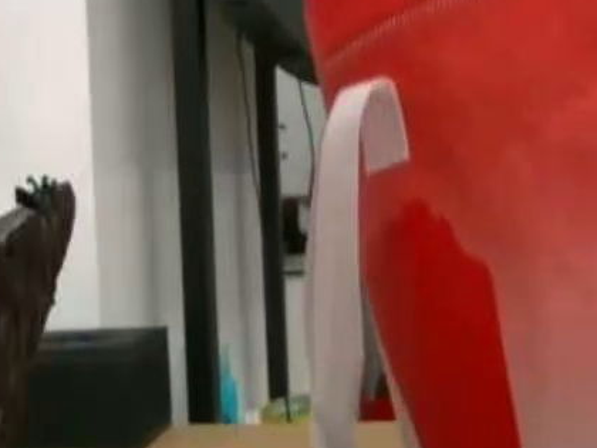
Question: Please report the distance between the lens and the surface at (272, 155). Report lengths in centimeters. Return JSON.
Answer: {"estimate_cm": 150.7}

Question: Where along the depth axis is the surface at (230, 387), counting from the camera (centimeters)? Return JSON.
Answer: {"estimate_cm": 114.2}

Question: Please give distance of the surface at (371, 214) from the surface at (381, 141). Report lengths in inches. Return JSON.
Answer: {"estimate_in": 1.0}

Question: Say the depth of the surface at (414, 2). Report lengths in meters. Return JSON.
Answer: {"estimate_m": 0.233}

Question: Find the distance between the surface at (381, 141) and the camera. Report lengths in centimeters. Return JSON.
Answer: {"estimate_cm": 24.3}

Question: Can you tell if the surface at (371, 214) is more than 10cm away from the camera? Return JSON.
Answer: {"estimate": true}

